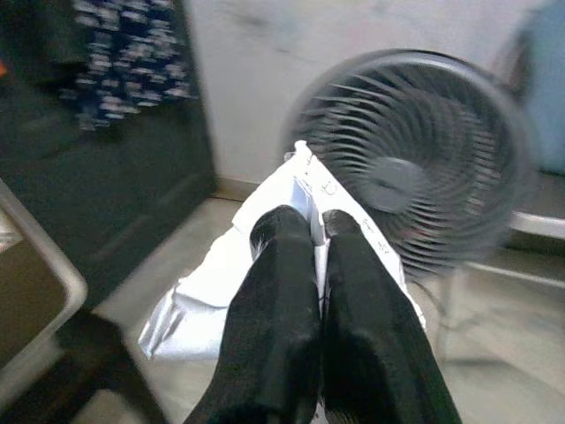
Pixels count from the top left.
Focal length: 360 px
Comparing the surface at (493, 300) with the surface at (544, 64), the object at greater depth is the surface at (493, 300).
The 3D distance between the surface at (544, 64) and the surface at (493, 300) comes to 0.604 meters.
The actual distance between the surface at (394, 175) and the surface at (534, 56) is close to 0.740 meters.
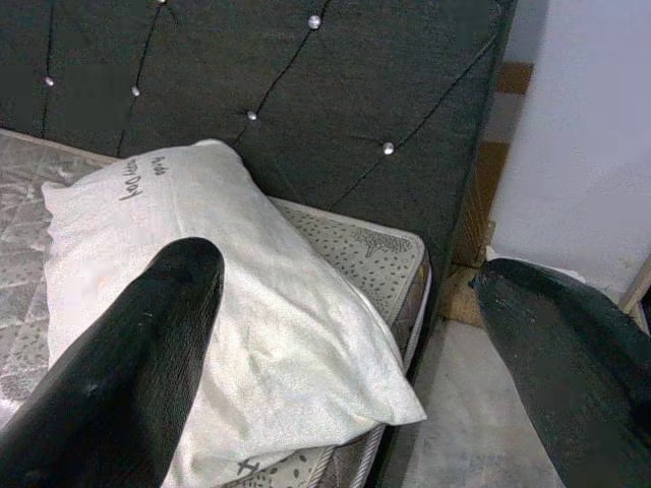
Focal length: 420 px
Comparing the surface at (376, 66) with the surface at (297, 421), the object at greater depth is the surface at (376, 66).
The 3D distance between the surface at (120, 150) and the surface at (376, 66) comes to 0.628 meters.
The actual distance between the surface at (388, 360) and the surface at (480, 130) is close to 0.372 meters.
